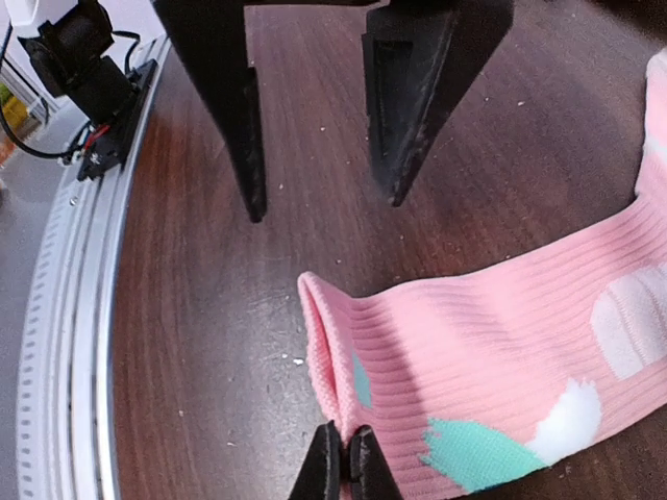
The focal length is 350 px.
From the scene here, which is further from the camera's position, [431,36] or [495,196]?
[495,196]

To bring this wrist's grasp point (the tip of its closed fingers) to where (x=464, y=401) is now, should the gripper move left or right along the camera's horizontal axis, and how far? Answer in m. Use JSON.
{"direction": "right", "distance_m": 0.045}

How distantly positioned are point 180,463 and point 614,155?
0.280 meters

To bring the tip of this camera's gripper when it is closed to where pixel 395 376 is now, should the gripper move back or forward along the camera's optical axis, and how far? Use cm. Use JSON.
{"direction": "forward", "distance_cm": 3.4}

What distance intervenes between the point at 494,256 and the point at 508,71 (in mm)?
141

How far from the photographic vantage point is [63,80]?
0.798 feet

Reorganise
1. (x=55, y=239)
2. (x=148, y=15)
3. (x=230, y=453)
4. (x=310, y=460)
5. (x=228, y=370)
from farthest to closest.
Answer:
(x=148, y=15), (x=55, y=239), (x=228, y=370), (x=230, y=453), (x=310, y=460)

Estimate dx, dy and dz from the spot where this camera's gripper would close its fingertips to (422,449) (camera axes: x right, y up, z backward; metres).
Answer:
(0.028, -0.017, -0.017)

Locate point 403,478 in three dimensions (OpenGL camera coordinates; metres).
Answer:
(0.022, -0.079, -0.102)

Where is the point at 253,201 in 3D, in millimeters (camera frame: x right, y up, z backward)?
(-25, 14, -102)

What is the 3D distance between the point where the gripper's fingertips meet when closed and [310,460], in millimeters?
24

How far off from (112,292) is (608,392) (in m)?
0.282

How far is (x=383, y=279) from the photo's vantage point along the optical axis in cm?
15.8

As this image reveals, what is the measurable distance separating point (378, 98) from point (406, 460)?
0.127 metres

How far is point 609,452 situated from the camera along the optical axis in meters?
0.095

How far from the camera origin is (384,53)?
111 mm

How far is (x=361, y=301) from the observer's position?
14.8 cm

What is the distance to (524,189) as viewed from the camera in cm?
15.9

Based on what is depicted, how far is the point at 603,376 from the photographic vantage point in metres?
0.105

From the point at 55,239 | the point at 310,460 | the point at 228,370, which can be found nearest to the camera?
the point at 310,460

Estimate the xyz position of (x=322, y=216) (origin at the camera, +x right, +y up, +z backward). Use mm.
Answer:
(-8, 16, -184)

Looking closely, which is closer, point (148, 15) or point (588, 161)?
point (588, 161)

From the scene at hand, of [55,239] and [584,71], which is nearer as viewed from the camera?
[584,71]

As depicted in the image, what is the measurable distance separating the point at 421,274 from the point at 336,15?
0.283 meters

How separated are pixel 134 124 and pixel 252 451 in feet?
1.044

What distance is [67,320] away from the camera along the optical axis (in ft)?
0.680

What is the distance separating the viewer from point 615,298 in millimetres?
115
